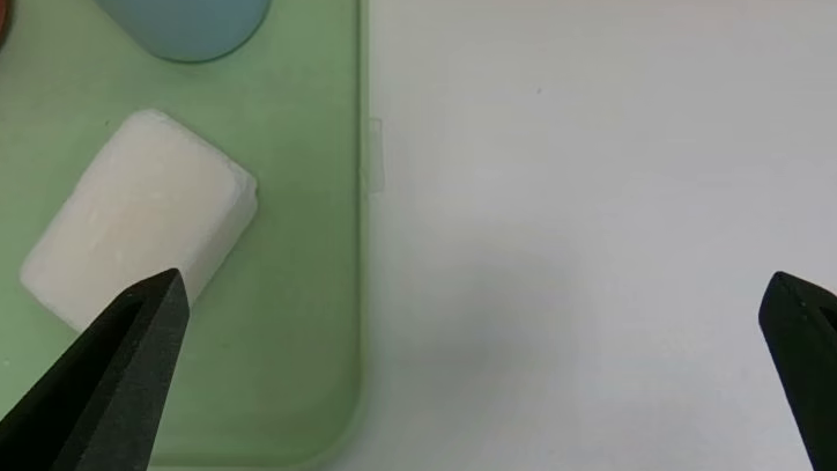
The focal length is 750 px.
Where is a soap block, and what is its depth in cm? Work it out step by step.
Location: (155, 213)
Endpoints: (77, 328), (205, 141)
Apparent span = sqrt((205 - 77)**2 + (328 - 141)**2) = 227 px
True span ~ 8.4 cm
Distance from the camera = focal length * true span / apparent span = 750 * 8.4 / 227 = 27.8 cm
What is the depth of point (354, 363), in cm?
28.9
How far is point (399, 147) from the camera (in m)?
0.301
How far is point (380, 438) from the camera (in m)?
0.284
